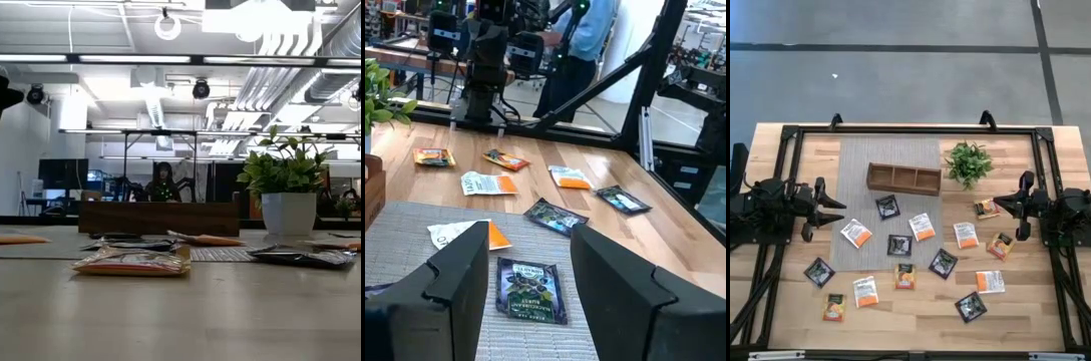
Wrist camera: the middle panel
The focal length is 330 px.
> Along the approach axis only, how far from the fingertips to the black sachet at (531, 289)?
About 6.6 inches.
